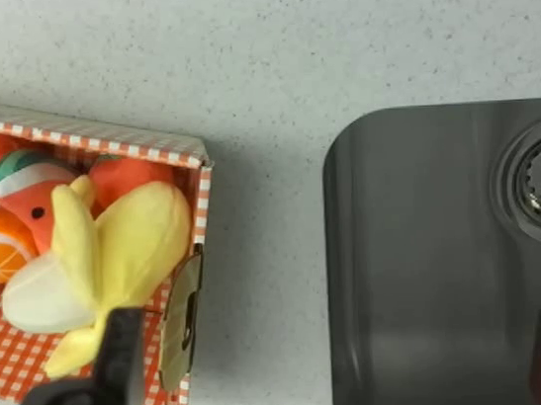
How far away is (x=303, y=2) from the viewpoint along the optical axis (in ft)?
1.441

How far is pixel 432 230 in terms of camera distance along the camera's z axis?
2.120 ft

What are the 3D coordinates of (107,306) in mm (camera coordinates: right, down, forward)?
(-90, 58, 392)

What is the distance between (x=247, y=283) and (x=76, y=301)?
14.7 centimetres

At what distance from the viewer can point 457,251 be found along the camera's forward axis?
0.652 meters

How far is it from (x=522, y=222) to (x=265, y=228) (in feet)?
0.869

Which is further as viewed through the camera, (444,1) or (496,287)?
(496,287)

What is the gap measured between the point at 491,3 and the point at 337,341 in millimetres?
271

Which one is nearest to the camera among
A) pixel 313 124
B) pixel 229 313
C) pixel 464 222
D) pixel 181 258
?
pixel 181 258

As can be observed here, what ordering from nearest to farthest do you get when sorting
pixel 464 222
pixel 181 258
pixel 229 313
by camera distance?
pixel 181 258, pixel 229 313, pixel 464 222

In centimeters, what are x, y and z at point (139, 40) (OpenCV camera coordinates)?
(-8.3, -10.2, 45.7)

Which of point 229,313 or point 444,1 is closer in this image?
point 444,1

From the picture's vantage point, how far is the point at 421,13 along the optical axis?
1.428 ft

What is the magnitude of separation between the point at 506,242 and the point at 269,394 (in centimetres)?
25.5

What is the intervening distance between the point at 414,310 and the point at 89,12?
1.286 ft

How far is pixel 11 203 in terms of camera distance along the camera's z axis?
1.325ft

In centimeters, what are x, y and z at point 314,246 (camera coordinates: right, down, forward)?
(2.8, 3.0, 49.2)

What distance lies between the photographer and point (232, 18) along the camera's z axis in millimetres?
446

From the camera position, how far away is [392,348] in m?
0.663

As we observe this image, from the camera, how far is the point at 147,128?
0.476 m

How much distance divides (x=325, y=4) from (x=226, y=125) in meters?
0.095

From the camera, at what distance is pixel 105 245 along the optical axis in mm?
386

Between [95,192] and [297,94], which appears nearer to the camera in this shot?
[95,192]
